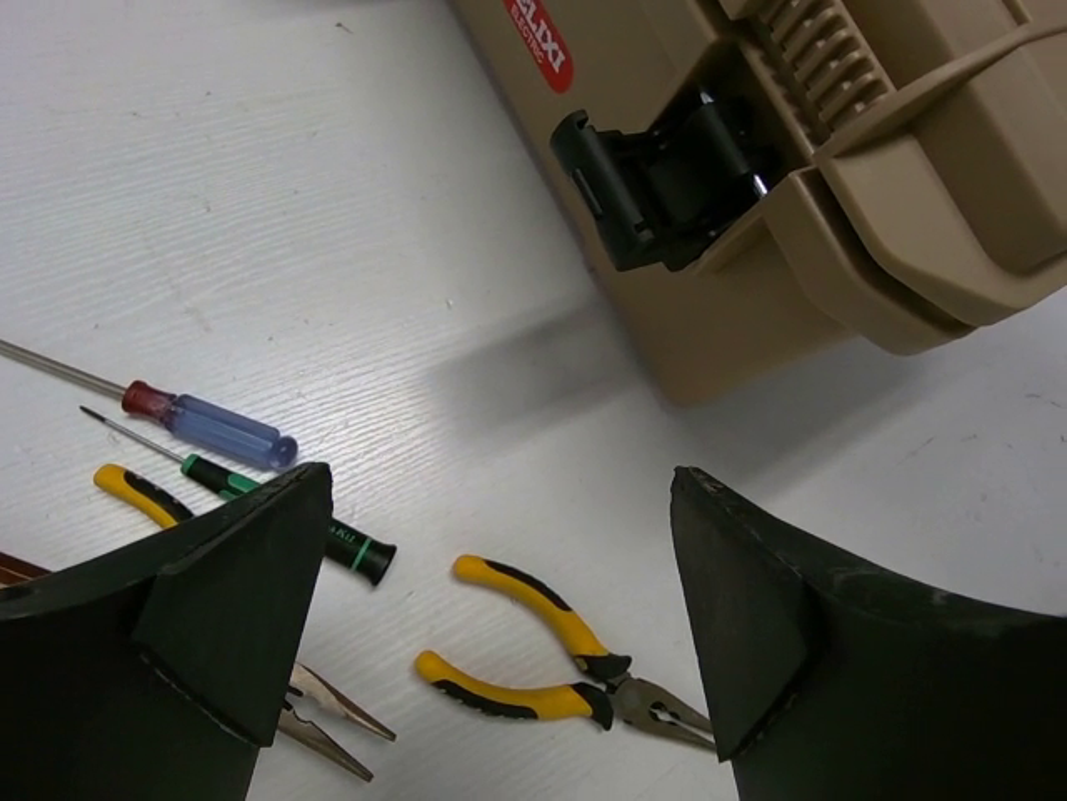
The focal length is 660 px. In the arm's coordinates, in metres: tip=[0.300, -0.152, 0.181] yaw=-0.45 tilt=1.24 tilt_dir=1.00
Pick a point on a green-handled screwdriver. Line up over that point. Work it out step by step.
Green-handled screwdriver: pixel (369, 558)
Spot straight below the gripper: (395, 555)
Offset right in the image ~ -0.011 m
Offset up in the image ~ -0.002 m
Image right, in the arm's axes = (cos(yaw), sin(yaw)) = (cos(-0.45), sin(-0.45)) = (0.900, -0.435)
Image up, in the arm's axes = (-sin(yaw), cos(yaw)) = (0.435, 0.900)
Move = offset right * image right + offset up * image up = -0.011 * (0.900, -0.435) + (-0.002) * (0.435, 0.900) = (-0.011, 0.003) m
New position = tip + move = (0.300, -0.152) + (-0.011, 0.003) = (0.289, -0.149) m
Length of the move = sqrt((-0.011)**2 + 0.003**2) = 0.011 m
Lined up before the move (within 0.02 m)? 0.011 < 0.02, so yes
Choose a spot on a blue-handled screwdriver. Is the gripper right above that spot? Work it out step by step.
Blue-handled screwdriver: pixel (209, 426)
Spot straight below the gripper: (395, 555)
Offset right in the image ~ -0.084 m
Offset up in the image ~ 0.052 m
Image right, in the arm's axes = (cos(yaw), sin(yaw)) = (cos(-0.45), sin(-0.45)) = (0.900, -0.435)
Image up, in the arm's axes = (-sin(yaw), cos(yaw)) = (0.435, 0.900)
Move = offset right * image right + offset up * image up = -0.084 * (0.900, -0.435) + 0.052 * (0.435, 0.900) = (-0.053, 0.083) m
New position = tip + move = (0.300, -0.152) + (-0.053, 0.083) = (0.247, -0.069) m
Length of the move = sqrt((-0.053)**2 + 0.083**2) = 0.098 m
Lined up (within 0.02 m)? 0.098 >= 0.02, so no
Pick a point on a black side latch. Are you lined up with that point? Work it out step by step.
Black side latch: pixel (664, 191)
Spot straight below the gripper: (395, 555)
Offset right in the image ~ 0.066 m
Offset up in the image ~ 0.112 m
Image right, in the arm's axes = (cos(yaw), sin(yaw)) = (cos(-0.45), sin(-0.45)) = (0.900, -0.435)
Image up, in the arm's axes = (-sin(yaw), cos(yaw)) = (0.435, 0.900)
Move = offset right * image right + offset up * image up = 0.066 * (0.900, -0.435) + 0.112 * (0.435, 0.900) = (0.108, 0.072) m
New position = tip + move = (0.300, -0.152) + (0.108, 0.072) = (0.408, -0.080) m
Length of the move = sqrt(0.108**2 + 0.072**2) = 0.130 m
Lined up (within 0.02 m)? 0.130 >= 0.02, so no
